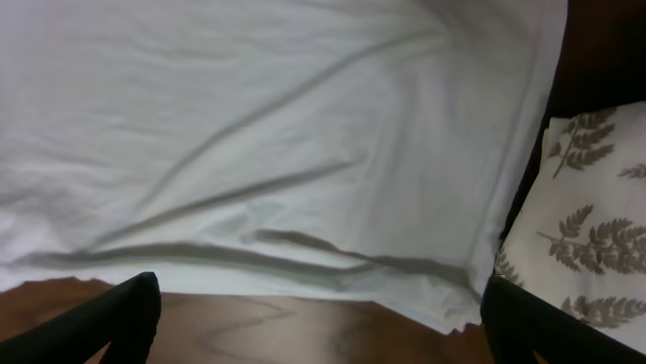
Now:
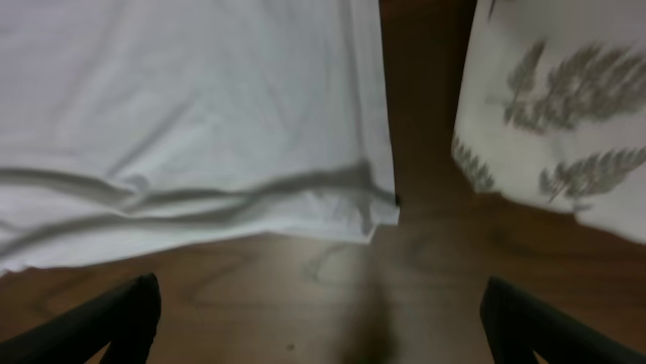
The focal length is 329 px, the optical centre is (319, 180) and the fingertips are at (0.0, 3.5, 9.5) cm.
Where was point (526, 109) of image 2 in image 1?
[569, 248]
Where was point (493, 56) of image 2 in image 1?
[550, 204]
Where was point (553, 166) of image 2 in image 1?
[575, 297]
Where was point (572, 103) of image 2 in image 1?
[605, 254]
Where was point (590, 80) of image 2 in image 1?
[622, 241]
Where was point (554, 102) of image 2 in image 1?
[592, 249]
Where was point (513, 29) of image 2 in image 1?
[568, 191]
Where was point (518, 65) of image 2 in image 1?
[570, 215]
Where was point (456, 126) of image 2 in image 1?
[505, 246]
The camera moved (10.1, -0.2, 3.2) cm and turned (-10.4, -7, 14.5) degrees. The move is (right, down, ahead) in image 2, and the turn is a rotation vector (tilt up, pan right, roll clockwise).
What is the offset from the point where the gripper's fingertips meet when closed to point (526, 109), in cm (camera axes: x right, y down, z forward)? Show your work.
Match in image 1: (569, 248)
Lens distortion: small
With the camera's turn undone = (569, 248) rotated by (10.4, 7, -14.5) degrees = (640, 115)
Disparity in x = 640 - 526 = 114 px
Pixels from centre = 640 - 319 = 321 px
Depth = (focal length * move right - pixels from centre * move ahead) / disparity = (329 * 10.1 - 321 * 3.2) / 114 = (3322.9 - 1027.2) / 114 = 2295.7 / 114 = 20.1 cm
Right of the camera: about 12.8 cm
Down from the camera: about -4.4 cm
From the fingertips = (right, down, depth) - fingertips = (12.8, -4.4, 20.1) - (0.0, 3.5, 9.5) = (12.8, -7.9, 10.6) cm
Between the fingers? no
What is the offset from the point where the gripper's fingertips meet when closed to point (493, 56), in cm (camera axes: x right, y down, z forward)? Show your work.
Match in image 1: (550, 204)
Lens distortion: small
With the camera's turn undone = (550, 204) rotated by (10.4, 7, -14.5) degrees = (612, 72)
Disparity in x = 612 - 493 = 119 px
Pixels from centre = 612 - 319 = 293 px
Depth = (focal length * move right - pixels from centre * move ahead) / disparity = (329 * 10.1 - 293 * 3.2) / 119 = (3322.9 - 937.6) / 119 = 2385.3 / 119 = 20.0 cm
Right of the camera = (x - centre x) * depth / focal length = (493 - 319) * 20.0 / 329 = 10.6 cm
Down from the camera = (y - centre y) * depth / focal length = (56 - 180) * 20.0 / 329 = -7.5 cm
From the fingertips = (right, down, depth) - fingertips = (10.6, -7.5, 20.0) - (0.0, 3.5, 9.5) = (10.6, -11.0, 10.5) cm
Between the fingers? no
